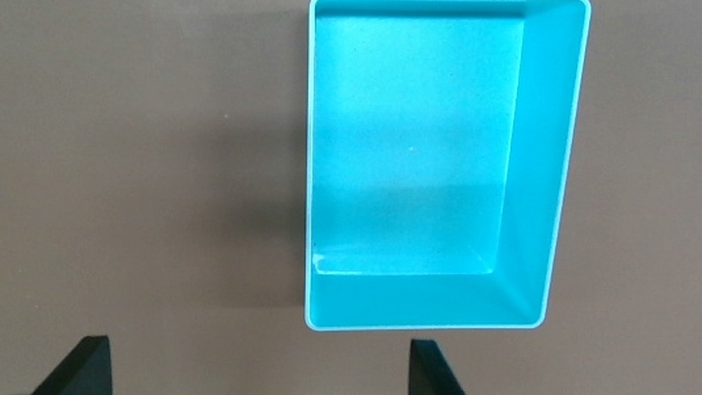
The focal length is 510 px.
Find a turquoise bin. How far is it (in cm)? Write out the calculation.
Position in the image: (445, 92)
Edges: (307, 160), (567, 163)
Span in the image = sqrt((567 - 307)**2 + (163 - 160)**2) = 260 px
Physical span ~ 25.7 cm
Distance from the camera = focal length * physical span / span in the image = 510 * 25.7 / 260 = 50.4 cm
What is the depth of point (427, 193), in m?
0.574
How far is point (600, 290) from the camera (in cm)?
61.0
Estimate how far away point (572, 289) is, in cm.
60.9
